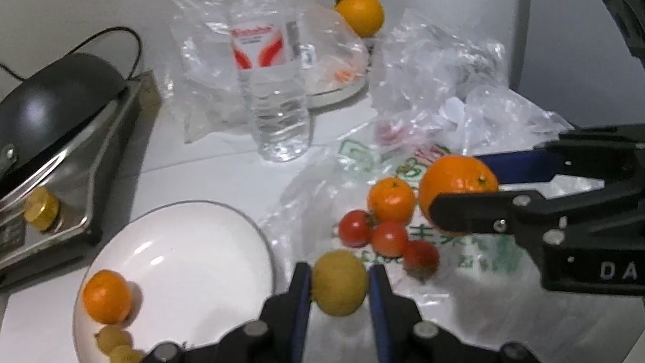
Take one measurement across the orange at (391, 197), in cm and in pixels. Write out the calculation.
Real size ≈ 3.6 cm
Endpoints: (390, 221), (393, 177)
Size in the image = √((393 − 390)² + (221 − 177)²) = 44 px
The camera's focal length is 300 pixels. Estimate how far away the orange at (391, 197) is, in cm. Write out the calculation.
Distance = focal length × real size / size in the image = 300 × 3.6 / 44 = 24.5 cm
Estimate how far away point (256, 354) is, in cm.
7.0
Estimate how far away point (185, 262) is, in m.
0.223
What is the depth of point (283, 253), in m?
0.175
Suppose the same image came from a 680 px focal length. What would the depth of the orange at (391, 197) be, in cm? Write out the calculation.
Distance = focal length × real size / size in the image = 680 × 3.6 / 44 = 55.6 cm
